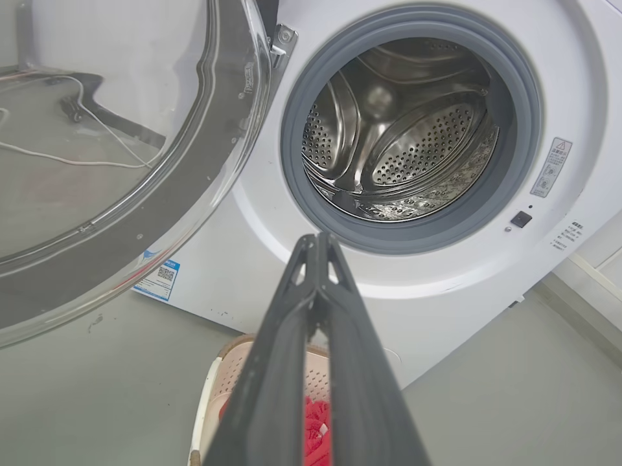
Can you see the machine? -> Yep
